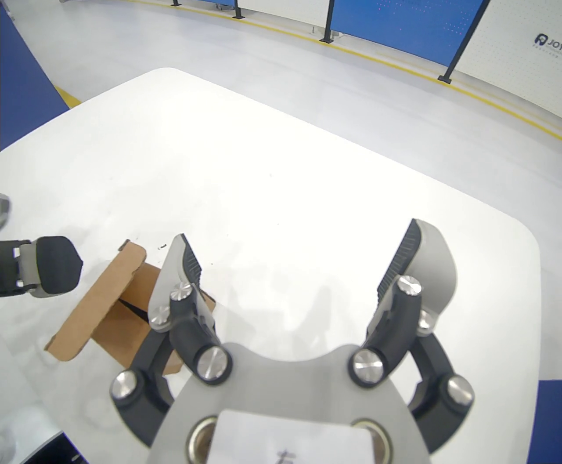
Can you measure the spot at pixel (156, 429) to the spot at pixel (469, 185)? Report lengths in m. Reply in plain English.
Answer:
The segment joining the spot at pixel (156, 429) and the spot at pixel (469, 185) has a length of 1.890 m.
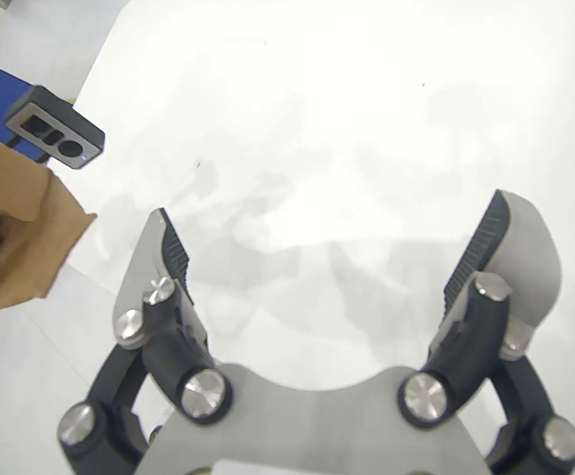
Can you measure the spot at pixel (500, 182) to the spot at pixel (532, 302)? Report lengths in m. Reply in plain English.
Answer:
The segment joining the spot at pixel (500, 182) and the spot at pixel (532, 302) has a length of 0.217 m.
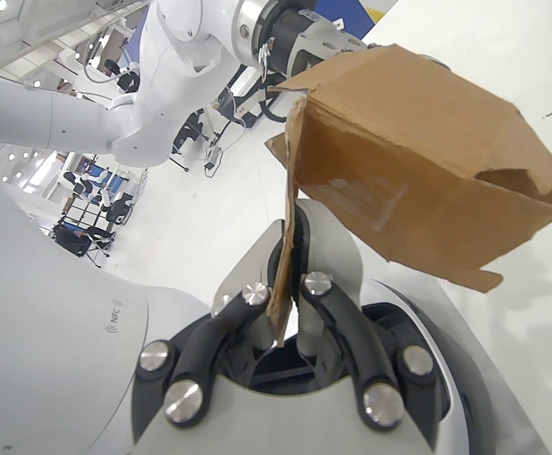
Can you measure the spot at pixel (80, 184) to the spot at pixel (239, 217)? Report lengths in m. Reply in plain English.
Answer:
The segment joining the spot at pixel (80, 184) and the spot at pixel (239, 217) has a length of 4.477 m.
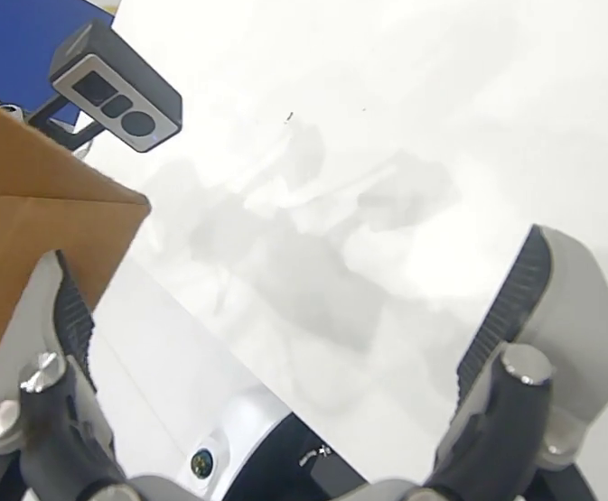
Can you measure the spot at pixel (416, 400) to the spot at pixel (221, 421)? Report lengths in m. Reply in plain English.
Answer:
The segment joining the spot at pixel (416, 400) and the spot at pixel (221, 421) has a length of 0.602 m.
